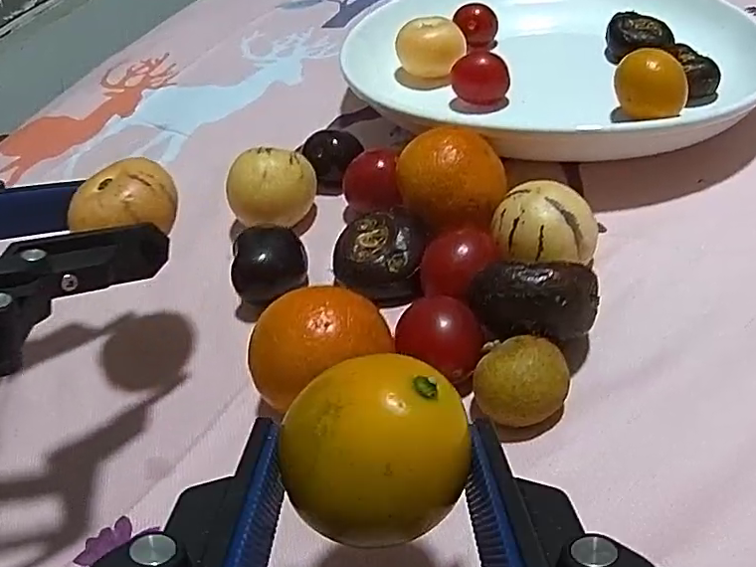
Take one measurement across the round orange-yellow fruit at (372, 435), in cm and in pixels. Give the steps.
Physical size ≈ 3.7 cm
Endpoints: (360, 356), (389, 545)
Size in pixels = √((389 − 360)² + (545 − 356)²) = 191 px
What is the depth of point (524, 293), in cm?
18.1
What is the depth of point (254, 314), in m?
0.246
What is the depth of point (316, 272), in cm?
25.9
